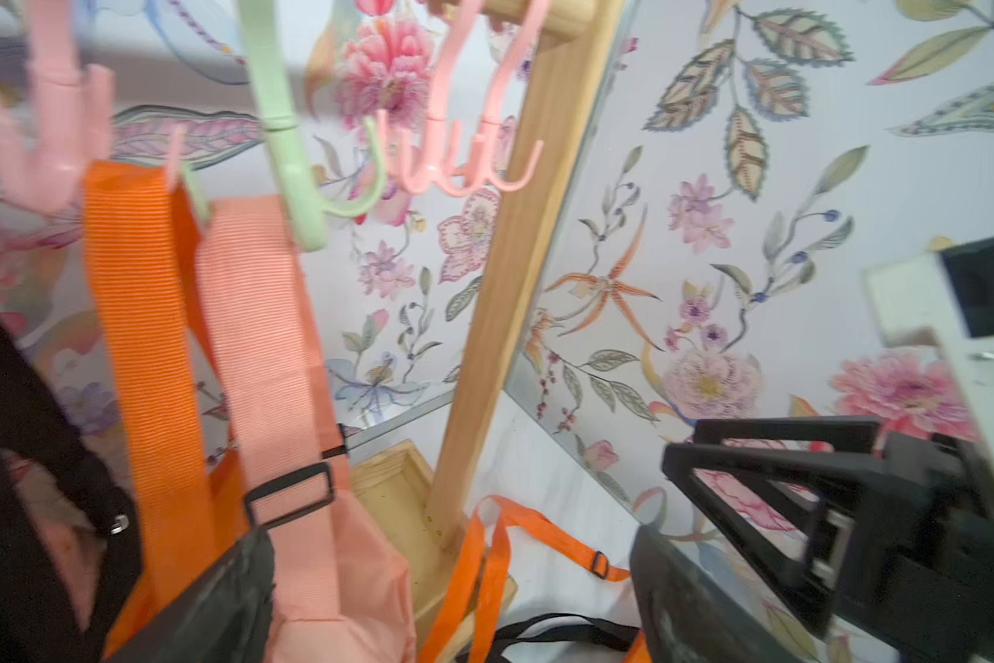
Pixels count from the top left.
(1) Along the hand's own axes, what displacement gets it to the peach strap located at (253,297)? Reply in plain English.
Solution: To bring the fingertips to the peach strap located at (253,297), the gripper must move 0.087 m to the left, 0.021 m up and 0.096 m forward.
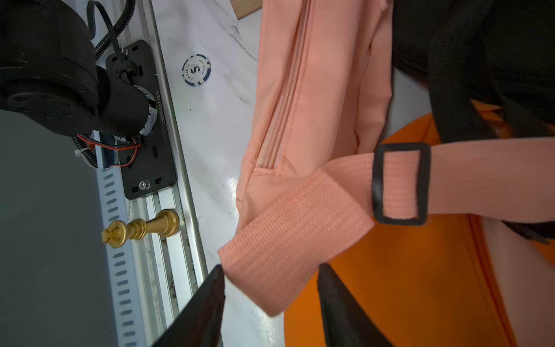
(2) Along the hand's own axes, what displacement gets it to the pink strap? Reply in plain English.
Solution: To bring the fingertips to the pink strap, the gripper must move 0.103 m to the right, 0.042 m up and 0.018 m forward.
